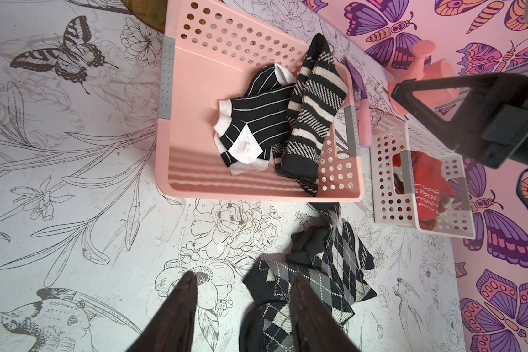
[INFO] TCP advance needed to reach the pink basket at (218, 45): 27.2 centimetres
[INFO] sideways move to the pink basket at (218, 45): 3.7 centimetres left
